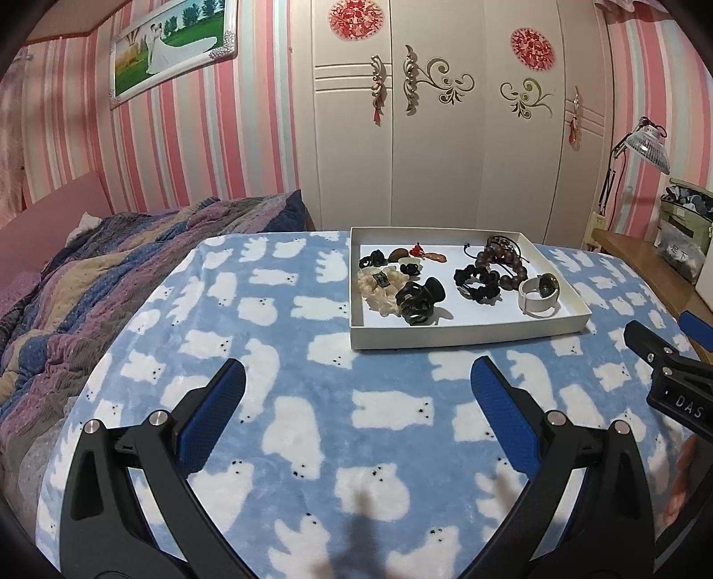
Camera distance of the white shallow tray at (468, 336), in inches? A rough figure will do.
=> 11 inches
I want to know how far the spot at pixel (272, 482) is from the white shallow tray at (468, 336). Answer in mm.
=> 240 millimetres
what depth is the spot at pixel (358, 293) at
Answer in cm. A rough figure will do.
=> 37 centimetres
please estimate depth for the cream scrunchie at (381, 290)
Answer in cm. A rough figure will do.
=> 35 centimetres
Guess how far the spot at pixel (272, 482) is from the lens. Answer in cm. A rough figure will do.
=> 17 centimetres
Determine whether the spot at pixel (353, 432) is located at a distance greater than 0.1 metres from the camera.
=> Yes
